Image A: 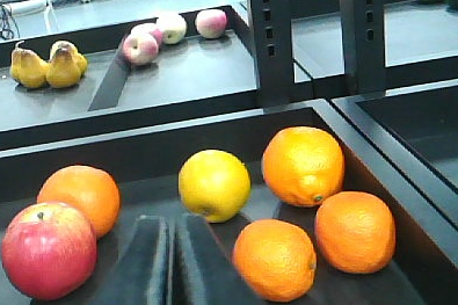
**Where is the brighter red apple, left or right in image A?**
left

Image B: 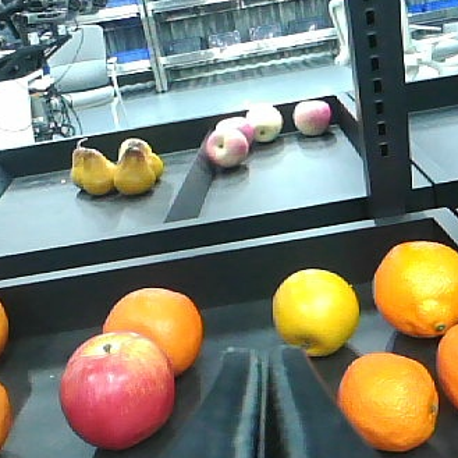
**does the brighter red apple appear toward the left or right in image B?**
left

